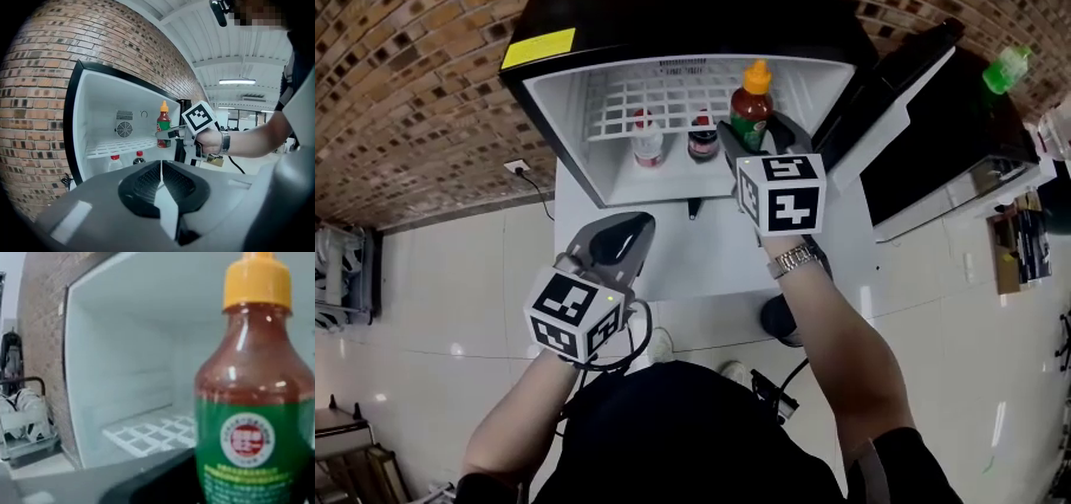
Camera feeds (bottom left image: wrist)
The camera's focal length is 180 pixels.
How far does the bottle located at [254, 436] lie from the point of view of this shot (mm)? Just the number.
55

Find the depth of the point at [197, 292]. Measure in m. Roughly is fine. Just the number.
0.19

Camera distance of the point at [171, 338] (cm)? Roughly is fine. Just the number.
37

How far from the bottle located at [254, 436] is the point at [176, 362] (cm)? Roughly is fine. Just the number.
33

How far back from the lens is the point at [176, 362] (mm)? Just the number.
384

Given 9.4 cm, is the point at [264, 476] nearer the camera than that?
yes

